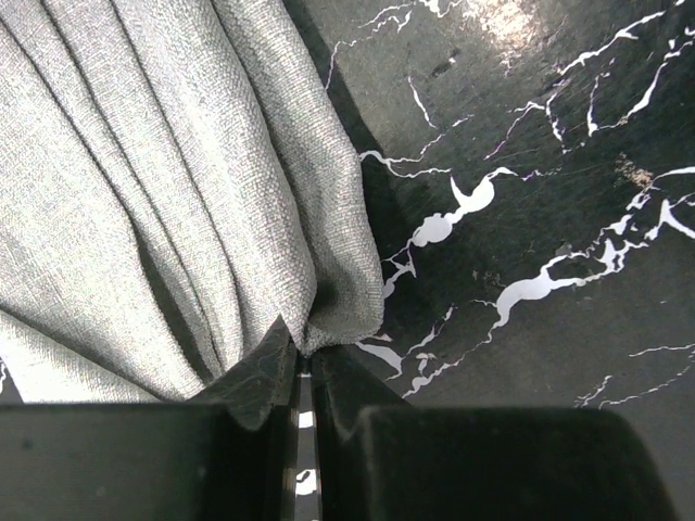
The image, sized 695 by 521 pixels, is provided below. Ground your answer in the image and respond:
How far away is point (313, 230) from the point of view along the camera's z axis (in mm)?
142

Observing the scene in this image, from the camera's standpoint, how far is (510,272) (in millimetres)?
148

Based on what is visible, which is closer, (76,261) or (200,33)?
(200,33)

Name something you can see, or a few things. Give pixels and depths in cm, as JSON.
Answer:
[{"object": "napkin", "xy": [133, 195], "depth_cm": 15.2}]

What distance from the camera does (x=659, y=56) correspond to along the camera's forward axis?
127mm

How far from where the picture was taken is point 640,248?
14.1 centimetres

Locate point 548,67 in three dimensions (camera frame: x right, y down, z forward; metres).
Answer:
(0.054, -0.052, 0.131)

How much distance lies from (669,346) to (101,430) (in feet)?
0.535

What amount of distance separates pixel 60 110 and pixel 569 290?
6.82 inches

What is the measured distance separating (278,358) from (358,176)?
2.44 inches

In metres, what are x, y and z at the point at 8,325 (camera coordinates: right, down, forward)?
(-0.122, 0.023, 0.159)

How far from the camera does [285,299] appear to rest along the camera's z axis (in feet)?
0.426

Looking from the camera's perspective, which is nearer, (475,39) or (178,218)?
(475,39)

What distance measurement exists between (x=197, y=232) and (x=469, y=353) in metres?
0.099

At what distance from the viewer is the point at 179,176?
149mm

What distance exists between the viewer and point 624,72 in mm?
129

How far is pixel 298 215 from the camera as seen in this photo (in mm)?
143
